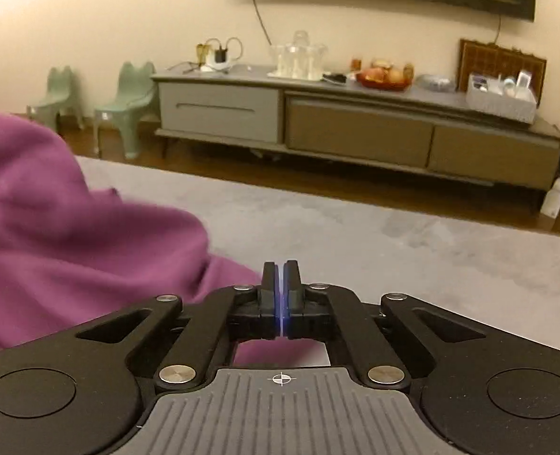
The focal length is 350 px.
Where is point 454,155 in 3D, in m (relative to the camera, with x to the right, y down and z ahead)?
(0.619, -0.245, 1.123)

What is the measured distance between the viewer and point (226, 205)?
474 mm

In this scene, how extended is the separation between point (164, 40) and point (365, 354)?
185.5 cm

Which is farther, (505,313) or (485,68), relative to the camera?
(485,68)

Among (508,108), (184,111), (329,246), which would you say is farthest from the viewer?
(184,111)

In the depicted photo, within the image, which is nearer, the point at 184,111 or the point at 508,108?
the point at 508,108

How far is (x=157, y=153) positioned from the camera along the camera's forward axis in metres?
1.642

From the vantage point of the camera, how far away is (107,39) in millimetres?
1602

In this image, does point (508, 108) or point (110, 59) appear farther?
point (110, 59)

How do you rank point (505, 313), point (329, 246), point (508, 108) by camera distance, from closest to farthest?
point (505, 313) < point (329, 246) < point (508, 108)

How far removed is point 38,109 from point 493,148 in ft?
7.663

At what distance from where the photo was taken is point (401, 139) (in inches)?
45.60

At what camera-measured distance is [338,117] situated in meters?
1.193

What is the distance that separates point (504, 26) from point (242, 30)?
1171 mm

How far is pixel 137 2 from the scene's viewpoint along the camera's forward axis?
57.09 inches

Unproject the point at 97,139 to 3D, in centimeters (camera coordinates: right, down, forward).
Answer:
(-95.5, -44.1, 162.8)

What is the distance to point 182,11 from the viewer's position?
1428mm

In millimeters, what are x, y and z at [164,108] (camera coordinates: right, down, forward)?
(-505, -510, 1414)

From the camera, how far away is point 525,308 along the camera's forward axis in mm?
322

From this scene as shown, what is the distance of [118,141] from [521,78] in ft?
6.504

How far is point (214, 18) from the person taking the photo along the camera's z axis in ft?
4.629

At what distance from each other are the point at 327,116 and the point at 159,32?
102.6 centimetres

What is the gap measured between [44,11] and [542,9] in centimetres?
279.7
